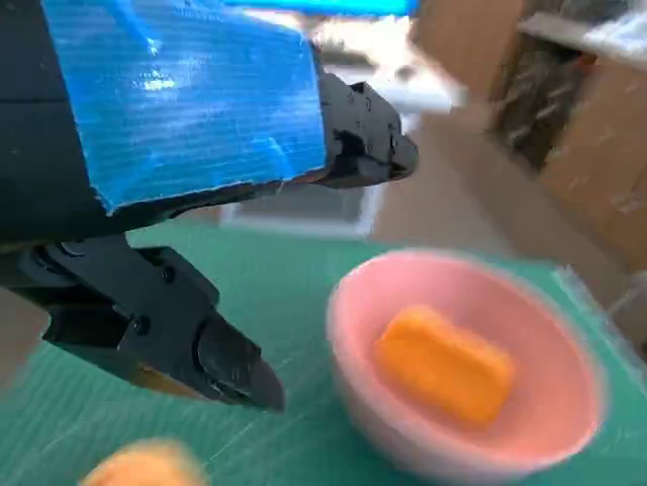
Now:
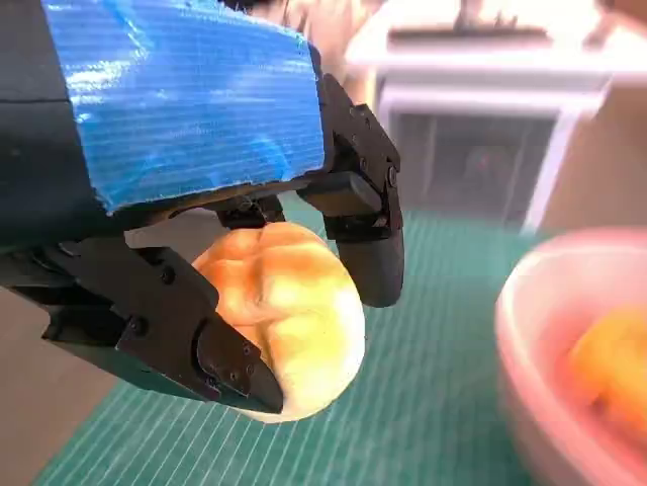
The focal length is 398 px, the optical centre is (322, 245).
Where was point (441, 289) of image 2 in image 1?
[309, 289]
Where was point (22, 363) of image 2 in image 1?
out of view
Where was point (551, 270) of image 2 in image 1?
[387, 274]
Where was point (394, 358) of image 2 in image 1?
[276, 350]
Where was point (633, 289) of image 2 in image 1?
[438, 283]
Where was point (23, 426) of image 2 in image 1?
out of view
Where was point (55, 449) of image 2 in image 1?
out of view
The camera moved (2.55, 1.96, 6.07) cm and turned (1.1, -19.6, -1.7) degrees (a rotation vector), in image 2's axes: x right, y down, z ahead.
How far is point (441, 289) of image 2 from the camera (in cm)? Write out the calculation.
Same point in image 1: (309, 289)
Lens distortion: small
Without the rotation = (309, 289) rotated by (-1.1, 19.6, 1.7) degrees = (448, 301)
Shift in y = 301 − 289 = 12 px
Pixels from centre = 301 − 245 = 56 px
Depth = (focal length × move down − pixels from centre × move ahead) / shift = (398 × 1.96 − 56 × 6.07) / 12 = (780.08 − 339.92) / 12 = 440.16 / 12 = 36.7 cm
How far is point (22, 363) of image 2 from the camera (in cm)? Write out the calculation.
Same point in image 1: out of view, so can't triangulate
Depth by eye ≈ 30.5 cm
